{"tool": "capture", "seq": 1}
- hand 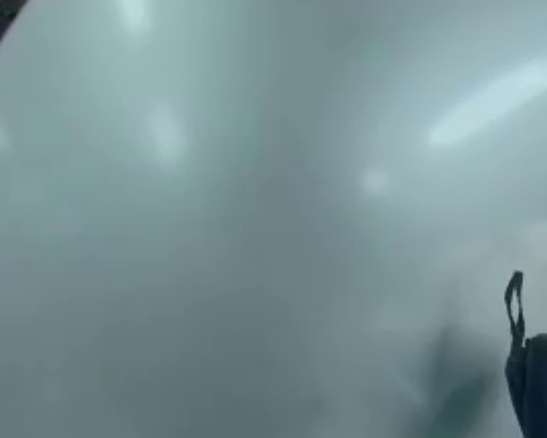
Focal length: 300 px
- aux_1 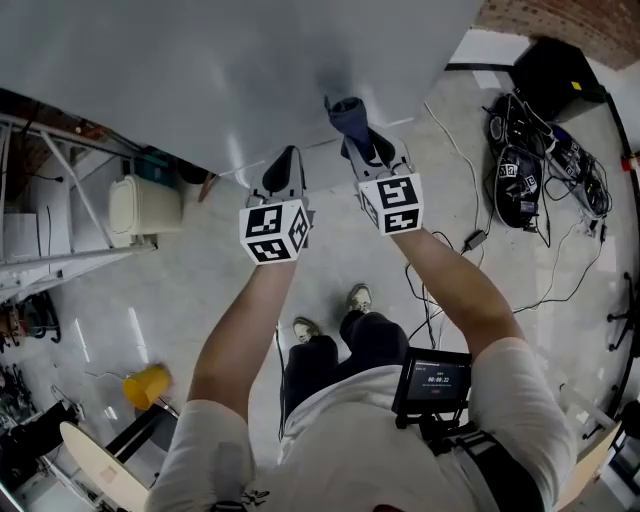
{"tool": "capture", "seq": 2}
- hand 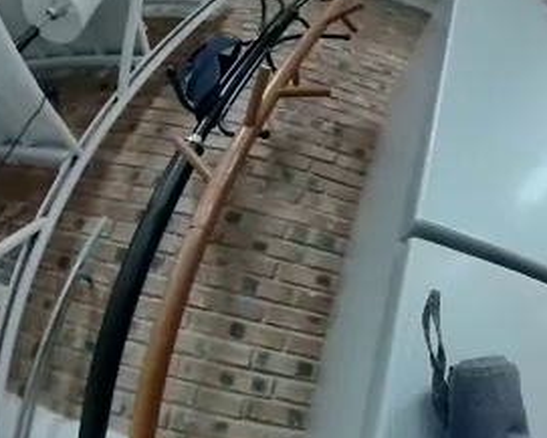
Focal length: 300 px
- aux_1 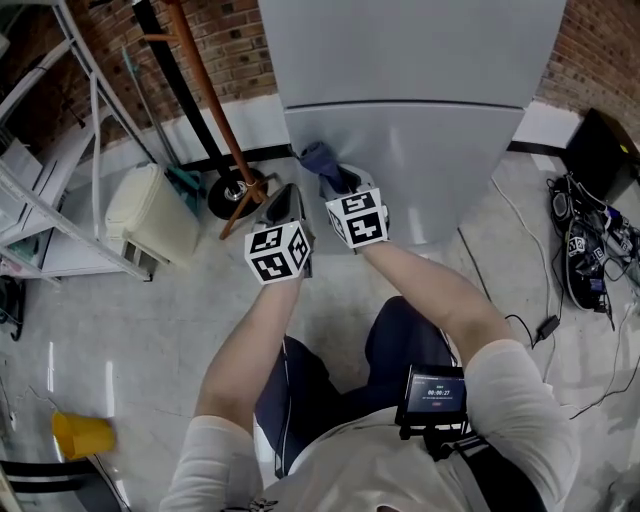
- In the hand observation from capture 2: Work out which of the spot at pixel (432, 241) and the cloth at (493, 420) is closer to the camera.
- The spot at pixel (432, 241) and the cloth at (493, 420) differ in depth, and the closer of them is the cloth at (493, 420).
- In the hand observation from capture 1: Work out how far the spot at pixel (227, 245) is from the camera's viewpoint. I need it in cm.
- Judging by eye, the spot at pixel (227, 245) is 13.9 centimeters from the camera.
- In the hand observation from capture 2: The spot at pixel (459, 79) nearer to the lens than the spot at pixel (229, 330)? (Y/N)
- Y
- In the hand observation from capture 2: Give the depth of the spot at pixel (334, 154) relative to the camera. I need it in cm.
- The spot at pixel (334, 154) appears at a camera distance of 100.1 centimeters.
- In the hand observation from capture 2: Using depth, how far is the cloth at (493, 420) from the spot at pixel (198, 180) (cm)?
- The 3D distance between the cloth at (493, 420) and the spot at pixel (198, 180) comes to 94.9 centimeters.
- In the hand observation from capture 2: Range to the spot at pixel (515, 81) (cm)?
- The range from the camera to the spot at pixel (515, 81) is 27.7 centimeters.
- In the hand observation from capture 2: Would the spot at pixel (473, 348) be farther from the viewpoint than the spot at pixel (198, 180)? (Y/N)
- N
